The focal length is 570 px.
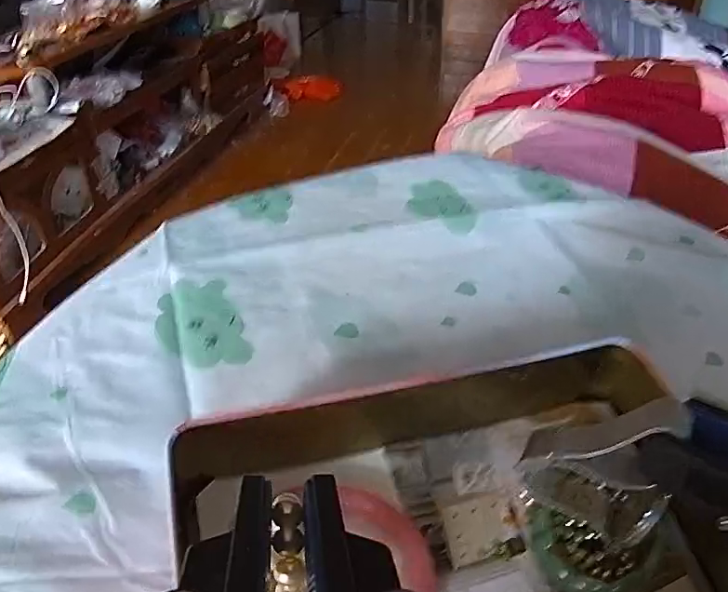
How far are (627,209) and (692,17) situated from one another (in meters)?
1.57

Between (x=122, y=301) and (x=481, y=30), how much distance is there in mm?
2987

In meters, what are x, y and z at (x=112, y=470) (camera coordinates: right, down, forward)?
(-0.103, 0.072, 0.212)

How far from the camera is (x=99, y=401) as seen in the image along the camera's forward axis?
0.24 meters

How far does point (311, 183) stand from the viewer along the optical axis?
39.9cm

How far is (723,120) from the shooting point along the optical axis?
68.7cm

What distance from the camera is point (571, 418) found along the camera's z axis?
24.9 centimetres

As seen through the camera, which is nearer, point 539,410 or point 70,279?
point 539,410

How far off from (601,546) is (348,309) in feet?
0.58

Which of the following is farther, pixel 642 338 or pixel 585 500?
pixel 642 338

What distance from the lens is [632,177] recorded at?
54.8 centimetres

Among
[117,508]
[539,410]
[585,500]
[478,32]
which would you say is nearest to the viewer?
[585,500]

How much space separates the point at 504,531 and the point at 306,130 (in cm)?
195.8

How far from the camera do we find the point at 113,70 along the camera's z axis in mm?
1390

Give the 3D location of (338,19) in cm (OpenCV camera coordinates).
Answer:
(-11.9, -193.4, 367.3)

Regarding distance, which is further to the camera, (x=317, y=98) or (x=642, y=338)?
(x=317, y=98)

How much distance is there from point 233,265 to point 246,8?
5.647ft

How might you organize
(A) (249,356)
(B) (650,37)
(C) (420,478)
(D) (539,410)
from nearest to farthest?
(C) (420,478) < (D) (539,410) < (A) (249,356) < (B) (650,37)

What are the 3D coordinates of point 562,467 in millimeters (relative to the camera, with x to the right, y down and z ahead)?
(69, 56, 179)

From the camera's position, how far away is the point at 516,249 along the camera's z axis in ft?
1.15

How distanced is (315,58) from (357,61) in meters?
0.22

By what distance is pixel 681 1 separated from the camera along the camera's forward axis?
7.375 ft

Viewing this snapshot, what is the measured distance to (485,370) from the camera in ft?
0.71
